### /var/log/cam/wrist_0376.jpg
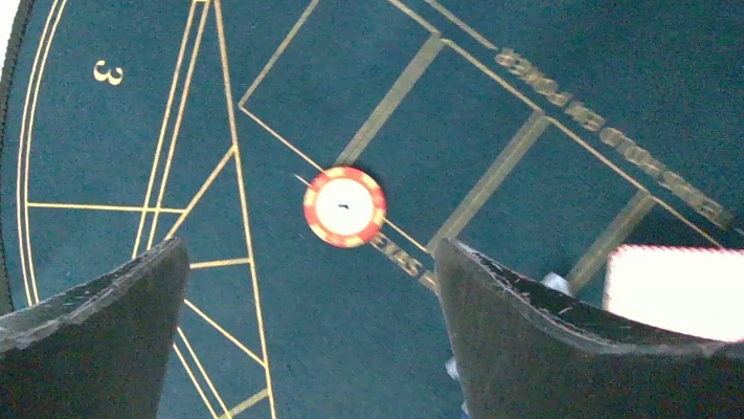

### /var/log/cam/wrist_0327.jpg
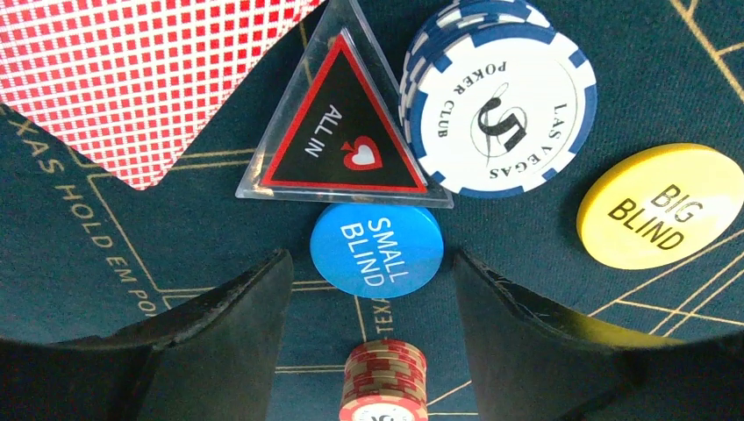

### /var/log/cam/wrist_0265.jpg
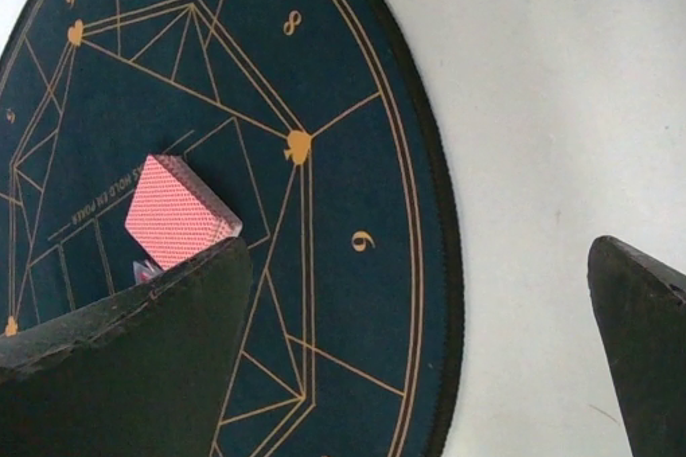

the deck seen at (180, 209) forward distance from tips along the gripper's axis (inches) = 6.1
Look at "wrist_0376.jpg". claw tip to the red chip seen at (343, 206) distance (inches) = 3.3
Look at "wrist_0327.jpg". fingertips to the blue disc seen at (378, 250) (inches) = 0.4
